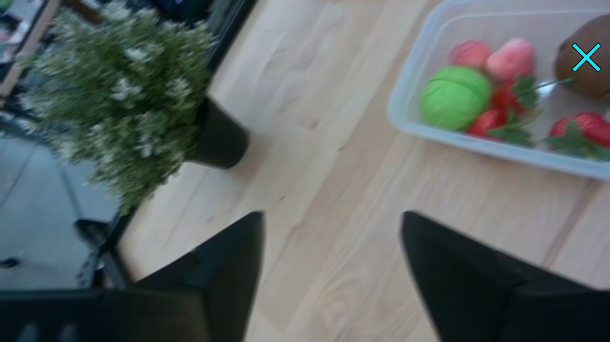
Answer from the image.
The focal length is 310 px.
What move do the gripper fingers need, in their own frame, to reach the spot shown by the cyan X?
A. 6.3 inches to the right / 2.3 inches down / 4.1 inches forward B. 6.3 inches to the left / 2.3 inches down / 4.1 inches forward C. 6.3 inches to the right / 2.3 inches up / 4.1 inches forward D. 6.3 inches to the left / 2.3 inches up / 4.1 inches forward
C
